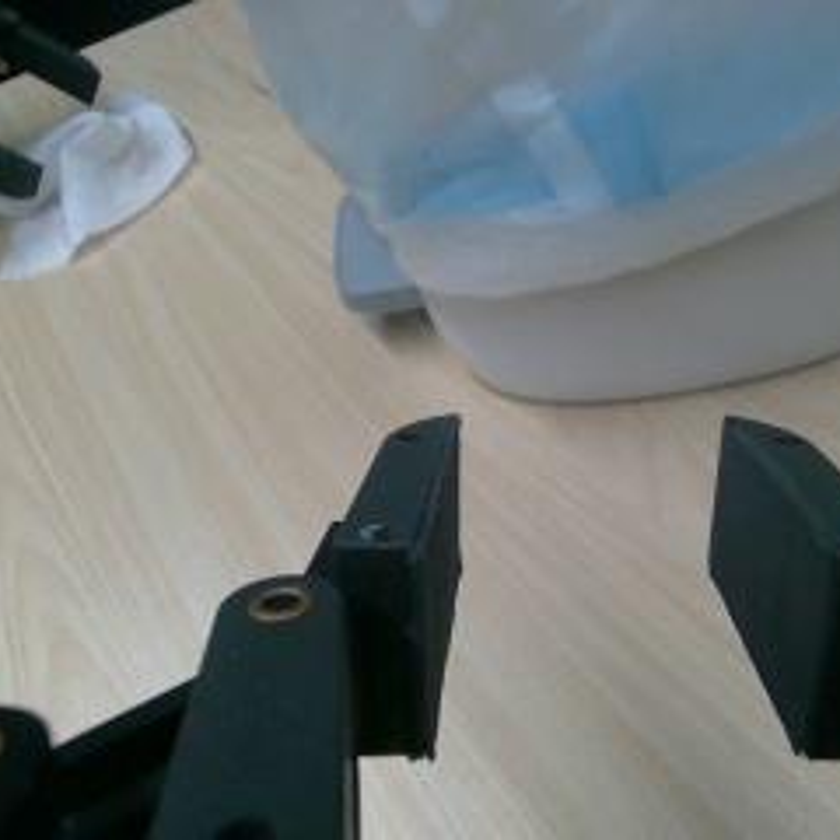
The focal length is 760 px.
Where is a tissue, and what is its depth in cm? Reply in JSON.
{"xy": [113, 152], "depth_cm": 38.9}
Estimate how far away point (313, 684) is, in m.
0.059
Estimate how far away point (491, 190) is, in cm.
18.0
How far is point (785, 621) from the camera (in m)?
0.082
